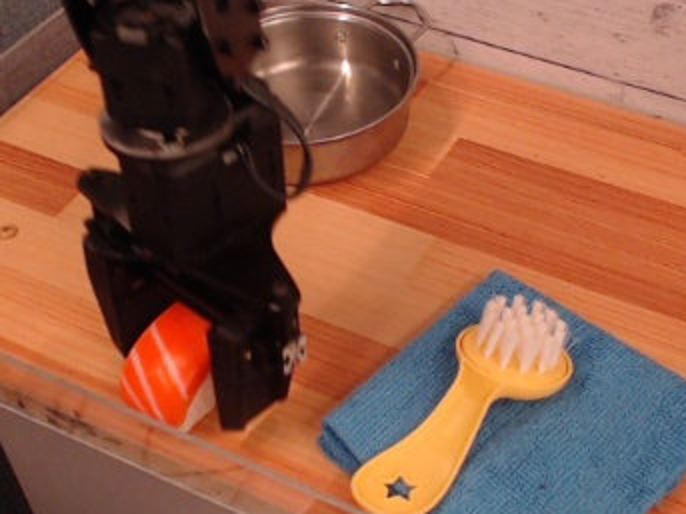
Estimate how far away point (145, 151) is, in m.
0.356
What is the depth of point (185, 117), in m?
0.355
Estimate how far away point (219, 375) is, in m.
0.400
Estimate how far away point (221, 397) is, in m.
0.409
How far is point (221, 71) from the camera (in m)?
0.351
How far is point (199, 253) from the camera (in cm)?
39.0
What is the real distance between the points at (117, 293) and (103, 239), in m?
0.022
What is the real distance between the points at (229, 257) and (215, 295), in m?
0.019
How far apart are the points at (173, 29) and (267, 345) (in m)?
0.104
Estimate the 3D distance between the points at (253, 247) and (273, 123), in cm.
4.1
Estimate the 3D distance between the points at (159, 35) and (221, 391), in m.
0.125
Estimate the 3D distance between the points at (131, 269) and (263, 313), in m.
0.070
